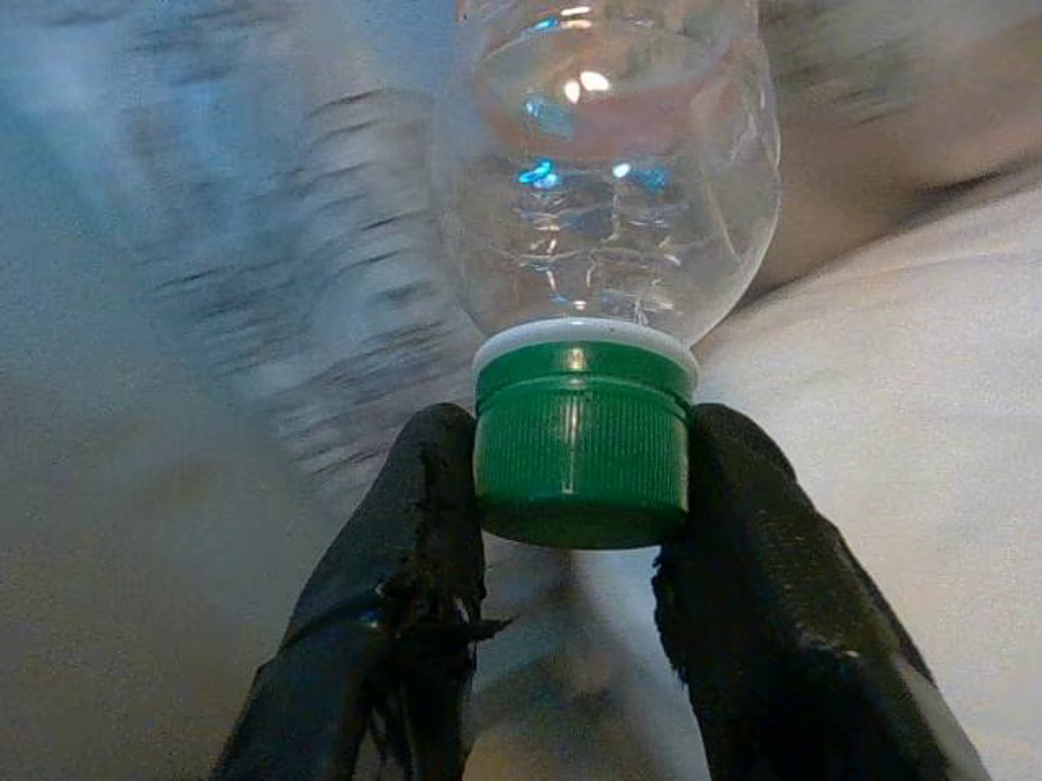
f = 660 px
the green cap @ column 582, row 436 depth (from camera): 7.5 centimeters
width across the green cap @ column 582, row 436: 2.7 centimeters
